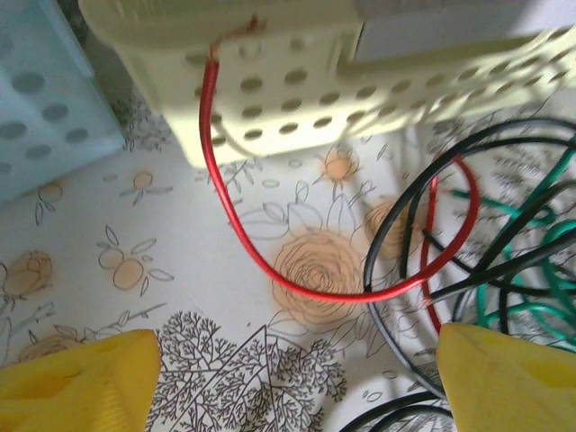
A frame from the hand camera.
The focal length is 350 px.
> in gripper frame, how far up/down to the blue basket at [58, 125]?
1.8 inches up.
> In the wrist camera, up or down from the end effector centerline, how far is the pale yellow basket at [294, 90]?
2.3 inches up.
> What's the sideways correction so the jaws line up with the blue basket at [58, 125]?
3.4 inches to the left.
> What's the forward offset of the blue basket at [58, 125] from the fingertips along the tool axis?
Approximately 2.3 inches.
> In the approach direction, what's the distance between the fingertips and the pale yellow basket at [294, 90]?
Approximately 2.3 inches.
